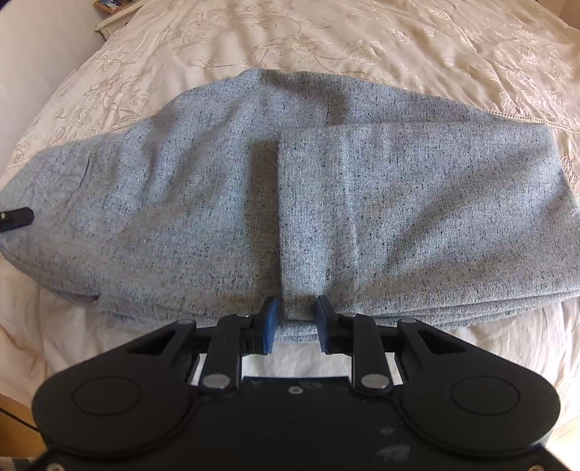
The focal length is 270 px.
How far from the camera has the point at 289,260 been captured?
0.562ft

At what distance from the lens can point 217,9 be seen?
398mm

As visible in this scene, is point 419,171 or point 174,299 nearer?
point 174,299

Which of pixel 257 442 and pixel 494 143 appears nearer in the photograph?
pixel 257 442

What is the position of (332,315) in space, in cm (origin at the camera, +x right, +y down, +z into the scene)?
(1.5, 3.2, 10.5)

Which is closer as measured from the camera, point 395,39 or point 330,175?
point 330,175

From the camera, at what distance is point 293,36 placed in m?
0.303

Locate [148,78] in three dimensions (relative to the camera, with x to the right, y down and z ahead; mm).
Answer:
(-219, -236, 308)

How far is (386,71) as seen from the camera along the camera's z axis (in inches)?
10.20

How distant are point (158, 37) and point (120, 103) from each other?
0.228m

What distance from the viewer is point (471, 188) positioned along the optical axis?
18.4cm

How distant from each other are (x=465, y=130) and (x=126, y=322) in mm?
331

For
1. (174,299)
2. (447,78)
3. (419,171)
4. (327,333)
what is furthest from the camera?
(447,78)

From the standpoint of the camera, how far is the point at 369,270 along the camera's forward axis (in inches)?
6.60

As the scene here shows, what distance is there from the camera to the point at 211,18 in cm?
37.8

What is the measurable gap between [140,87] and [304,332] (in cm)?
39.1

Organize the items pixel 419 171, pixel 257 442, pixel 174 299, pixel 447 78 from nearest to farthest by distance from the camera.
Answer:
pixel 257 442 → pixel 174 299 → pixel 419 171 → pixel 447 78

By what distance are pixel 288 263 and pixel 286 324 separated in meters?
0.039

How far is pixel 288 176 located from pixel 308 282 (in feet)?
0.264

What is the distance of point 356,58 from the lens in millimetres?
271

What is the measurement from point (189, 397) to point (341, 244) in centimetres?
14.2

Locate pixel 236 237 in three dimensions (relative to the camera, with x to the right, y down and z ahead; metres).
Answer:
(-0.042, 0.000, 0.190)

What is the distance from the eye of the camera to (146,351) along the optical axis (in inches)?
2.72
